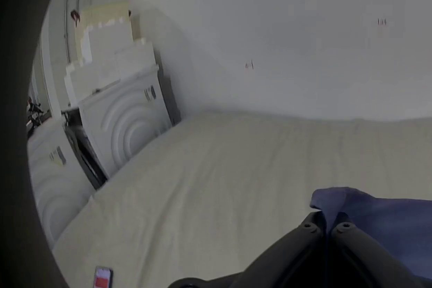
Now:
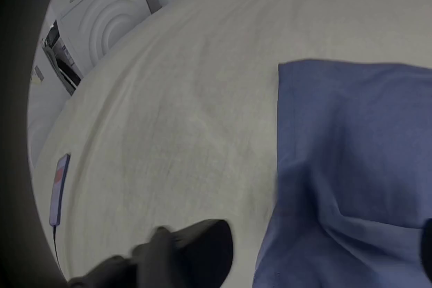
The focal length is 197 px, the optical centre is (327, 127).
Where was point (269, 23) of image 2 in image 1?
[288, 204]
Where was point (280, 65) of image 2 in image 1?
hidden
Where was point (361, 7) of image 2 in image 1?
[363, 178]
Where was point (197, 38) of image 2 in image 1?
[227, 207]
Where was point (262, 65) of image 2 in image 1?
hidden
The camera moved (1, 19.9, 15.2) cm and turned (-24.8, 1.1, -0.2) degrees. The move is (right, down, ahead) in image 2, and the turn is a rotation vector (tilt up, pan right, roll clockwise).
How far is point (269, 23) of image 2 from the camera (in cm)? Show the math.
Same point in image 1: (288, 204)
Lens distortion: too large to triangulate
Depth by eye ≈ 36.5 cm
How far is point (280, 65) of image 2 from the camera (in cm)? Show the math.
Same point in image 1: hidden, so can't triangulate
Depth by eye ≈ 26.5 cm
